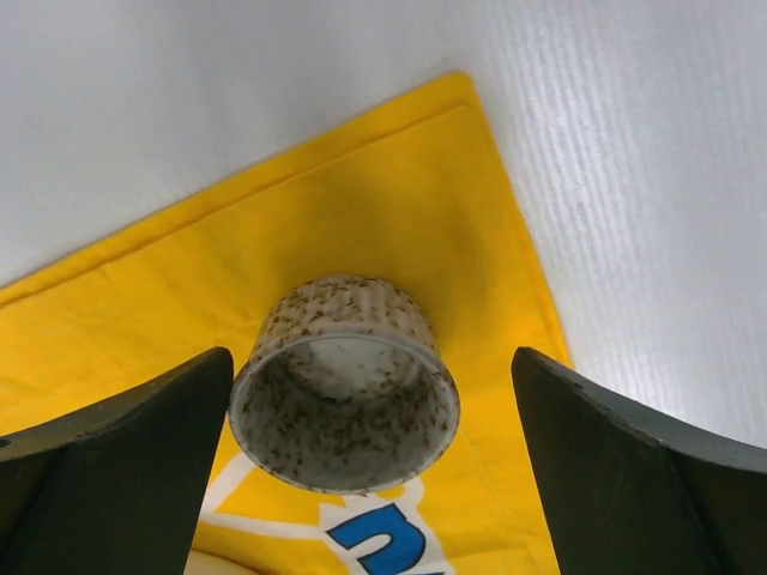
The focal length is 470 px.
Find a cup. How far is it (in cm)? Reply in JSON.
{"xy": [343, 383], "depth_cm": 18.0}
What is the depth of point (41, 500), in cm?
6.5
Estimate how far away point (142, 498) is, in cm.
9.2
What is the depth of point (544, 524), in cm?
22.7
